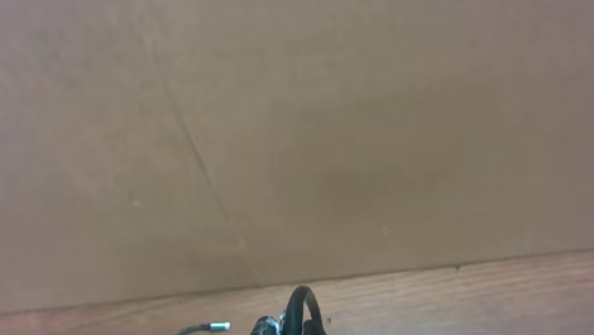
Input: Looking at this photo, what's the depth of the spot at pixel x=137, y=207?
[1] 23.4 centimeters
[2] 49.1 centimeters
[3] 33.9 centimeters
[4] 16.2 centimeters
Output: [2]
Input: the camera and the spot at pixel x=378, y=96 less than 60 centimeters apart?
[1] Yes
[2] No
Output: [1]
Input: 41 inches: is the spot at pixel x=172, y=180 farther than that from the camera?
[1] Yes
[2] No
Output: [2]
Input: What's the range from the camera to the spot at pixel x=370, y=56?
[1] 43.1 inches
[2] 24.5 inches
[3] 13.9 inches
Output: [3]
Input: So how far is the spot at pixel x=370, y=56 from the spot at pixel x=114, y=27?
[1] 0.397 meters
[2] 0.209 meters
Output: [2]
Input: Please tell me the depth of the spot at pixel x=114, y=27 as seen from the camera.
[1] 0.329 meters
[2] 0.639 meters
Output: [1]
